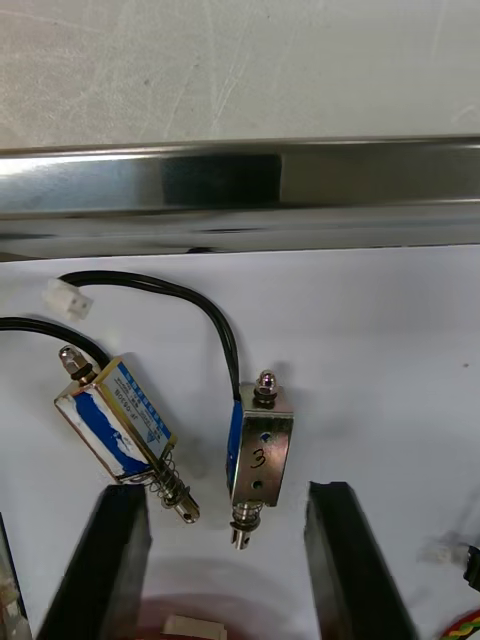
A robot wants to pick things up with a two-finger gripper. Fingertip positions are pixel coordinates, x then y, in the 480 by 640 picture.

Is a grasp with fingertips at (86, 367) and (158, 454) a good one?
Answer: No

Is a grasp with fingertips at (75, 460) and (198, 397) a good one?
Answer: Yes

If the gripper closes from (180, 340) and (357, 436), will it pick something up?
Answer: Yes

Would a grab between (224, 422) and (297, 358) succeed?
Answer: No

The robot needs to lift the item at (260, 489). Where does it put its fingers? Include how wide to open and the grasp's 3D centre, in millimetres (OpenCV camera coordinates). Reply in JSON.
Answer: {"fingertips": [[190, 456], [314, 461]], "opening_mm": 37, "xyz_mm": [7, 44, 116]}

